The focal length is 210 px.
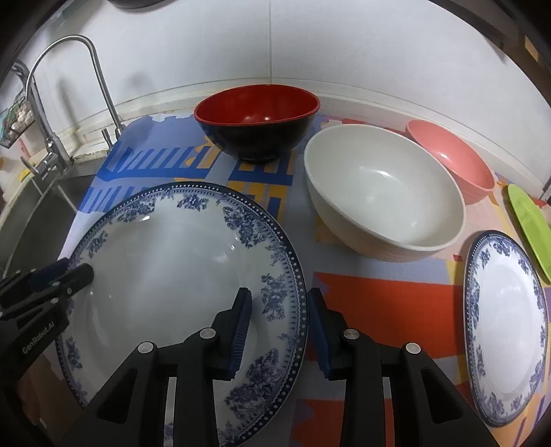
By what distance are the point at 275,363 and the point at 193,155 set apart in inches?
8.72

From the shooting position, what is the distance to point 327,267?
0.461 ft

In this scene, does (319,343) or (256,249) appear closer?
(319,343)

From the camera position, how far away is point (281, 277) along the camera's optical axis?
0.118 metres

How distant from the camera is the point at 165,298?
123 millimetres

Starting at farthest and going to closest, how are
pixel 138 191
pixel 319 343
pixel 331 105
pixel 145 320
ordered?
pixel 331 105 > pixel 138 191 > pixel 145 320 > pixel 319 343

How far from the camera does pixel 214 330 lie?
0.074 meters

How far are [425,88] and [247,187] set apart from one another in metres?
0.285

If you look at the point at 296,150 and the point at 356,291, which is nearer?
the point at 356,291

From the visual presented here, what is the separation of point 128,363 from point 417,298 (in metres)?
0.170

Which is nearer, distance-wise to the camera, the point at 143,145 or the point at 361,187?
the point at 361,187

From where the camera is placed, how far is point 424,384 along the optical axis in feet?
0.152

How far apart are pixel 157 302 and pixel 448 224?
208 mm

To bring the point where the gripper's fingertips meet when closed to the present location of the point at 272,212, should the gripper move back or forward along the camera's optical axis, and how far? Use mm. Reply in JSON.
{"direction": "forward", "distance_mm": 38}

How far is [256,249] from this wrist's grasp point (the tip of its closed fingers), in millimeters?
32

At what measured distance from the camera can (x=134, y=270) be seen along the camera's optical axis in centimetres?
13.2

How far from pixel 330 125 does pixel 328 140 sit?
0.385 feet

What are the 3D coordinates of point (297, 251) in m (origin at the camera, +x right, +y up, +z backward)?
(0.013, -0.011, -0.148)

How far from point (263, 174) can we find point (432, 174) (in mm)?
154

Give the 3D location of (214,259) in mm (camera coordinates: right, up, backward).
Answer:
(-43, -16, -137)

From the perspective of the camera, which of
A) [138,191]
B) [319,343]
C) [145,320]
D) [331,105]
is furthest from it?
[331,105]

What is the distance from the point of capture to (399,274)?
0.136 meters

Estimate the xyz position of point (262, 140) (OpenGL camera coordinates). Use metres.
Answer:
(-0.012, 0.074, -0.151)

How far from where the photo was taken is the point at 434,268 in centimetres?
13.7

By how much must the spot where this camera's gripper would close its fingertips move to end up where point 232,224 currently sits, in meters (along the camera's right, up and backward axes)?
(-0.033, 0.045, -0.014)

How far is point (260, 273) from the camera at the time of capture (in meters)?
0.123

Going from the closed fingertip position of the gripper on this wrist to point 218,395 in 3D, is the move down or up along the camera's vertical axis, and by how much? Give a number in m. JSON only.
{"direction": "down", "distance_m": 0.046}
